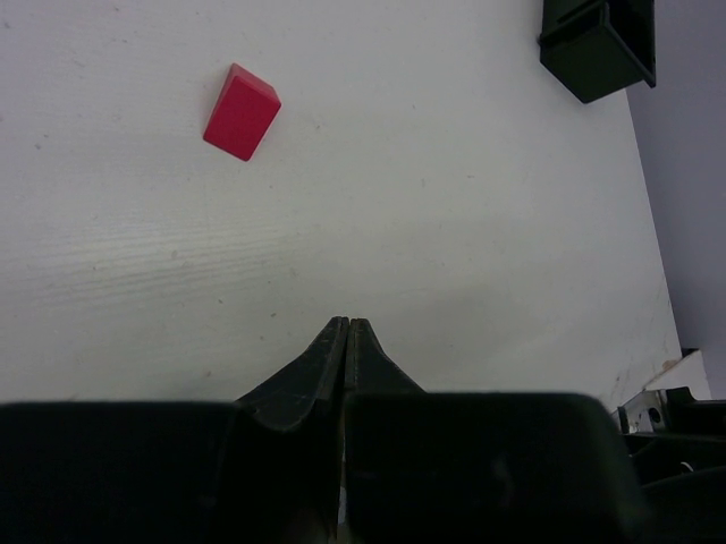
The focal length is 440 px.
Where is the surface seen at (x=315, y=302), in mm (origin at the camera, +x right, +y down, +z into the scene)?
(-35, 17, 285)

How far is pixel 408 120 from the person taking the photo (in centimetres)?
36.3

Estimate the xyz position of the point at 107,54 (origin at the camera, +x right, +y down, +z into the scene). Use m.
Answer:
(-0.139, -0.116, 0.230)

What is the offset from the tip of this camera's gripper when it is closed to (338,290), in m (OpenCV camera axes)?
(-0.013, -0.014, 0.149)

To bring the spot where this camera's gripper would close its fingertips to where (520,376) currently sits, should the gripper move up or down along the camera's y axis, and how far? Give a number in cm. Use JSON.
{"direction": "down", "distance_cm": 6.8}

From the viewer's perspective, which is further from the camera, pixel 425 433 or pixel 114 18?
pixel 114 18

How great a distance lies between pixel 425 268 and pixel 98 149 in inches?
9.04

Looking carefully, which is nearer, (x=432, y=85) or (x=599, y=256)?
(x=432, y=85)

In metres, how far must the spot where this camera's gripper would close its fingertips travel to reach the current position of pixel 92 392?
0.138

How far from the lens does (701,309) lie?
0.639 meters

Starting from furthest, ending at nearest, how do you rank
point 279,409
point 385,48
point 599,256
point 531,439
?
1. point 599,256
2. point 385,48
3. point 279,409
4. point 531,439

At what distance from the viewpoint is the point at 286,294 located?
0.273 meters

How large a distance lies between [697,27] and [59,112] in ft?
2.519

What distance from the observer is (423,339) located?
0.336 metres

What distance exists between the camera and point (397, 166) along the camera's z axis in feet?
1.138

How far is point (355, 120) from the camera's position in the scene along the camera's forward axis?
32.8cm

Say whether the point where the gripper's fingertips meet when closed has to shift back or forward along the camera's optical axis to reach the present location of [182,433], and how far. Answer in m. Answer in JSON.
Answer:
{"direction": "back", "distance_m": 0.115}

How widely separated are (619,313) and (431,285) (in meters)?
0.321

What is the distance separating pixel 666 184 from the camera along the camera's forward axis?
64.7cm

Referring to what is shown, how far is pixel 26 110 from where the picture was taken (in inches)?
8.10

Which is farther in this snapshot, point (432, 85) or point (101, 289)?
point (432, 85)

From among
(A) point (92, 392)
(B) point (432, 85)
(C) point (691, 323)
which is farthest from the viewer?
(C) point (691, 323)

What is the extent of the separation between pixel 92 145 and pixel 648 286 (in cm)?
65.1

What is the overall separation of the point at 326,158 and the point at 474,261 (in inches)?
6.35

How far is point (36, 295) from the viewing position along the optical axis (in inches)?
7.78

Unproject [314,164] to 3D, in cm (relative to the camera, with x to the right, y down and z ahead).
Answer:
(-3.8, -7.5, 30.0)

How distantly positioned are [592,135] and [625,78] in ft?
0.253
